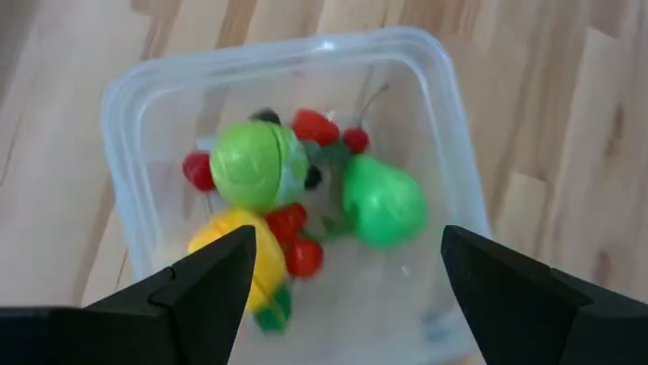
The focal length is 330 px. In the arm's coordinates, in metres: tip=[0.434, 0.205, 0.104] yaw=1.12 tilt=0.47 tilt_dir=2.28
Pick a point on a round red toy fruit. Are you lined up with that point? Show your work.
Round red toy fruit: at (305, 252)
Where the gripper would land: (310, 227)
Error right in the image ≈ -0.006 m
Error up in the image ≈ -0.014 m
Image right, in the arm's axes = (cos(yaw), sin(yaw)) = (cos(1.12), sin(1.12)) = (0.436, 0.900)
Image up, in the arm's axes = (-sin(yaw), cos(yaw)) = (-0.900, 0.436)
Move = error right × image right + error up × image up = -0.006 × (0.436, 0.900) + (-0.014) × (-0.900, 0.436) = (0.010, -0.012) m
Target = tip + move = (0.434, 0.205) + (0.010, -0.012) = (0.444, 0.193) m
Length of the move = √(0.010² + (-0.012)²) = 0.016 m
Lined up (within 0.02 m)? 0.016 < 0.02, so yes
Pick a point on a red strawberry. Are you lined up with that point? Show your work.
Red strawberry: at (314, 128)
Where the gripper would land: (310, 227)
Error right in the image ≈ -0.002 m
Error up in the image ≈ 0.059 m
Image right, in the arm's axes = (cos(yaw), sin(yaw)) = (cos(1.12), sin(1.12)) = (0.436, 0.900)
Image up, in the arm's axes = (-sin(yaw), cos(yaw)) = (-0.900, 0.436)
Move = error right × image right + error up × image up = -0.002 × (0.436, 0.900) + 0.059 × (-0.900, 0.436) = (-0.054, 0.024) m
Target = tip + move = (0.434, 0.205) + (-0.054, 0.024) = (0.380, 0.229) m
Length of the move = √((-0.054)² + 0.024²) = 0.059 m
Lined up (within 0.02 m)? 0.059 ≥ 0.02, so no
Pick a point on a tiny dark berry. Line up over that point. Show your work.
Tiny dark berry: at (314, 177)
Where the gripper would land: (310, 227)
Error right in the image ≈ 0.000 m
Error up in the image ≈ 0.031 m
Image right, in the arm's axes = (cos(yaw), sin(yaw)) = (cos(1.12), sin(1.12)) = (0.436, 0.900)
Image up, in the arm's axes = (-sin(yaw), cos(yaw)) = (-0.900, 0.436)
Move = error right × image right + error up × image up = 0.000 × (0.436, 0.900) + 0.031 × (-0.900, 0.436) = (-0.028, 0.014) m
Target = tip + move = (0.434, 0.205) + (-0.028, 0.014) = (0.406, 0.219) m
Length of the move = √((-0.028)² + 0.014²) = 0.031 m
Lined up already (within 0.02 m)? 0.031 ≥ 0.02, so no
